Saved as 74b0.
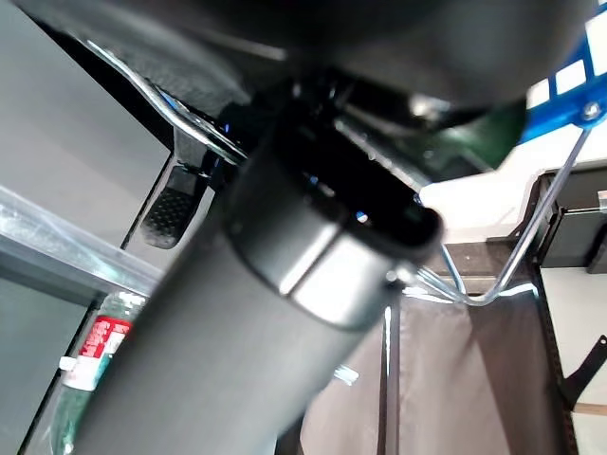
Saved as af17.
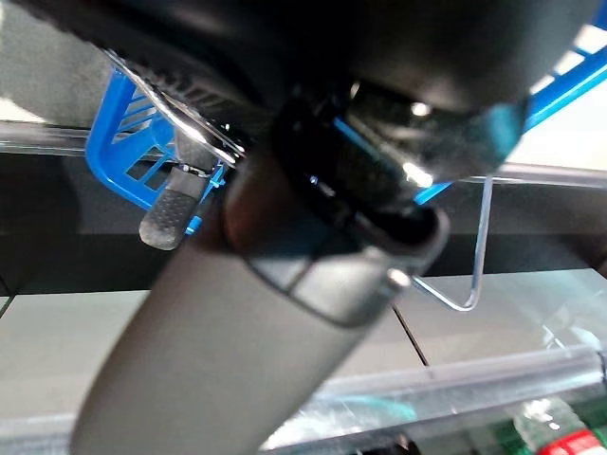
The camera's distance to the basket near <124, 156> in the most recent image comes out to 10.5 inches.
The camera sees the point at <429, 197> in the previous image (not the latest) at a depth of 37.4 inches.
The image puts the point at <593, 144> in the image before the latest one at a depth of 26.1 inches.
